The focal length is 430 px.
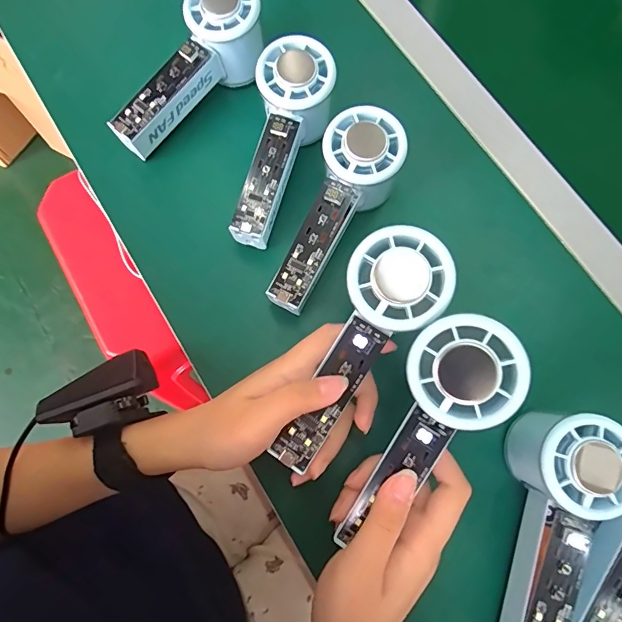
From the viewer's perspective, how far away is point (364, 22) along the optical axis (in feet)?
1.363

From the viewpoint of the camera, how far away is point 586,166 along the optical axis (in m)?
0.674

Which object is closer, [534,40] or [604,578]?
[604,578]

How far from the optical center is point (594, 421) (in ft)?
0.822

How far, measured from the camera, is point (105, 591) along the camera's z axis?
1.201 feet

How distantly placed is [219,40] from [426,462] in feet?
1.093

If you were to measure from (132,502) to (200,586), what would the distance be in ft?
0.337

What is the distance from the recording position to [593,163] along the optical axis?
2.187 ft

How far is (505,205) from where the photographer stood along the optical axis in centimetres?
34.6

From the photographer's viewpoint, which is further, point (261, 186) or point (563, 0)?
point (563, 0)

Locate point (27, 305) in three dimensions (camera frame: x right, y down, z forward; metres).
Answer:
(-0.671, -0.013, 1.007)

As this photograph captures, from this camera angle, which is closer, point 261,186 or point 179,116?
point 261,186

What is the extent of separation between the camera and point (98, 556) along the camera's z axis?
0.370m

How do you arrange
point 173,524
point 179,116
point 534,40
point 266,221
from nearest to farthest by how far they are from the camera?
1. point 266,221
2. point 179,116
3. point 173,524
4. point 534,40

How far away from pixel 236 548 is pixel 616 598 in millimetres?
329

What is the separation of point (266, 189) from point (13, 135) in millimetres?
1123

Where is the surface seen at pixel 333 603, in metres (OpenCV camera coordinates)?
(0.012, 0.152, 0.221)

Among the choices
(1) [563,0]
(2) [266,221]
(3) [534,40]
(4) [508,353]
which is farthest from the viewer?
(1) [563,0]

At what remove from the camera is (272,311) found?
13.05 inches

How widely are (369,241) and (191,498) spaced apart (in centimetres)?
33.0

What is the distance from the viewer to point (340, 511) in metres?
0.265

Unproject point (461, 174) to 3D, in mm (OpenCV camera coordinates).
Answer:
(123, -111, 347)

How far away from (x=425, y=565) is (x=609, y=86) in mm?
725
